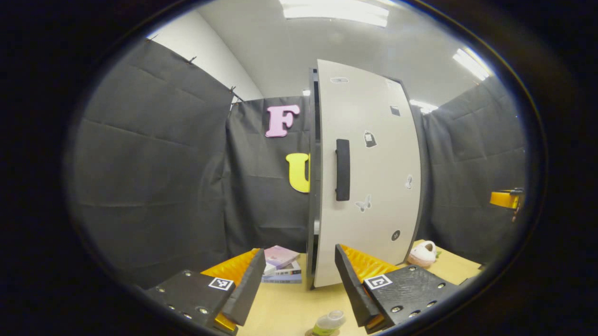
<question>Tell me how far it is between the spot at (299, 182) and the spot at (216, 100).
(A) 34.7 centimetres
(B) 60.5 centimetres
(C) 105.4 centimetres</question>
<answer>(C)</answer>
<question>Distance from the spot at (231, 222) to the spot at (235, 153)?
(A) 32.8 centimetres
(B) 62.5 centimetres
(C) 118.9 centimetres</question>
<answer>(B)</answer>
<question>If I'm looking through this camera, how far away is the spot at (299, 182)?
(A) 204.5 centimetres
(B) 107.0 centimetres
(C) 55.9 centimetres</question>
<answer>(B)</answer>
<question>What's the camera depth reading for the spot at (191, 246)?
(A) 64.2 centimetres
(B) 38.1 centimetres</question>
<answer>(A)</answer>
<question>What's the spatial distance between the spot at (274, 128) and the spot at (237, 143)?
(A) 34.0 centimetres
(B) 63.2 centimetres</question>
<answer>(A)</answer>
<question>In this picture, how far from the camera is the spot at (231, 222)?
(A) 203.4 centimetres
(B) 411.1 centimetres
(C) 100.7 centimetres</question>
<answer>(C)</answer>
